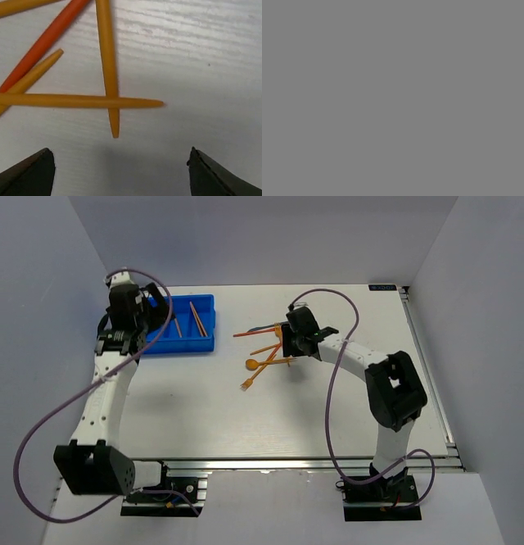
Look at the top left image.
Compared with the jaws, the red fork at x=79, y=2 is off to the left.
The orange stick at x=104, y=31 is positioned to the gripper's left.
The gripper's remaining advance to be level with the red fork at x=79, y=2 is 94 millimeters.
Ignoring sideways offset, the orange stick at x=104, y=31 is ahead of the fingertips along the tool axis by 80 millimeters.
